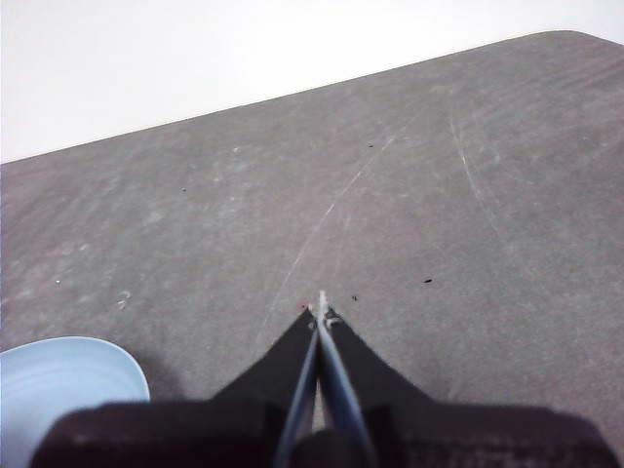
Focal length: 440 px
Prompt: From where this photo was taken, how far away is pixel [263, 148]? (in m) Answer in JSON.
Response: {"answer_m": 0.561}

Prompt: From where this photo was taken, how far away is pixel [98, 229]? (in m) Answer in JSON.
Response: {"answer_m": 0.472}

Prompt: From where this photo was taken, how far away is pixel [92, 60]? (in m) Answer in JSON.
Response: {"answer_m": 0.699}

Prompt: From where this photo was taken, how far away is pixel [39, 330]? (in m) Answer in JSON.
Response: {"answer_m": 0.351}

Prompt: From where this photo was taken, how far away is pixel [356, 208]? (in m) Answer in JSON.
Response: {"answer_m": 0.397}

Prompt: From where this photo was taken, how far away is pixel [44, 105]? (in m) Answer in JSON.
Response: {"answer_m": 0.729}

